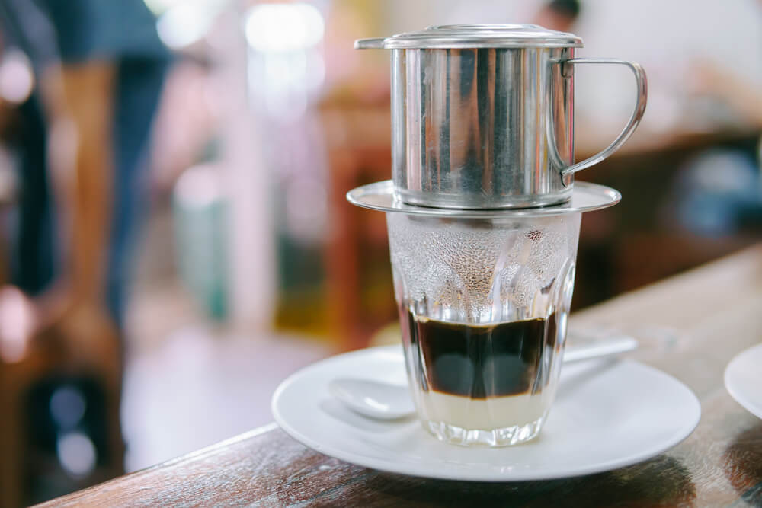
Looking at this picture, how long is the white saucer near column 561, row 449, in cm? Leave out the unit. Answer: 15
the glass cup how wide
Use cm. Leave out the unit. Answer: 8
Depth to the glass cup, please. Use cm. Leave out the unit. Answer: 40
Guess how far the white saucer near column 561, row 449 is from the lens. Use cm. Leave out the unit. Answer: 40
